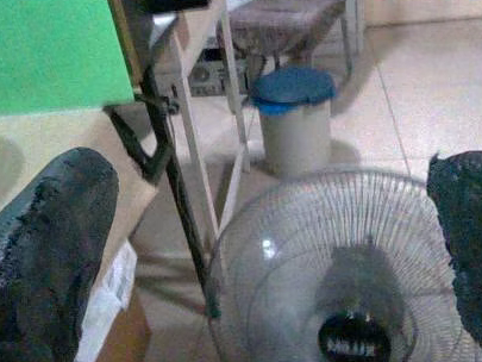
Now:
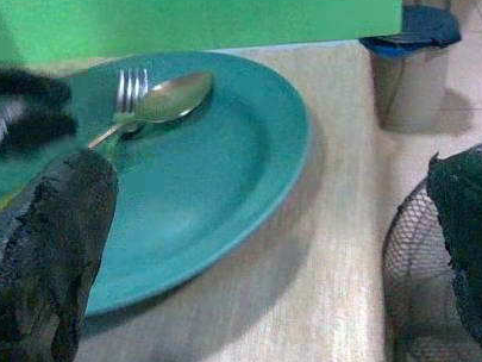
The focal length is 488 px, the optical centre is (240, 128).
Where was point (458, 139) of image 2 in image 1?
hidden
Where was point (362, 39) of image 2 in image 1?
[105, 106]
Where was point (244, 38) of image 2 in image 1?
[15, 108]
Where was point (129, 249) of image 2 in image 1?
out of view
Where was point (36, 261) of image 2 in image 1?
on the gripper
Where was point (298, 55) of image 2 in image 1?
[50, 120]
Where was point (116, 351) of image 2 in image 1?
out of view
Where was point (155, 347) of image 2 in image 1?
out of view
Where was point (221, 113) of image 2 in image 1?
out of view
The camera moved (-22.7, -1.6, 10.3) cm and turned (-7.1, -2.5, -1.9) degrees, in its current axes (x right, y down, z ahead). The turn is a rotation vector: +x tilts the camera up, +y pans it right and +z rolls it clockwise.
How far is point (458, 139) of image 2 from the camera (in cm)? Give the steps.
Same point in image 1: hidden, so can't triangulate
Estimated depth: about 125.4 cm
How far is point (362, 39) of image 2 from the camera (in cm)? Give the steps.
Same point in image 1: (105, 106)
Lens distortion: small
Corrected for the turn = (105, 106) rotated by (7.1, 2.5, 1.9) degrees = (128, 41)
Parallax in x = 128 - 362 = -234 px
Pixels from centre = 128 - 240 = -112 px
Depth = (focal length * move right - pixels from centre * move ahead) / parallax = (488 * (-22.7) - (-112) * 10.3) / (-234) = (-11077.6 - (-1153.6)) / (-234) = -9924 / (-234) = 42.4 cm
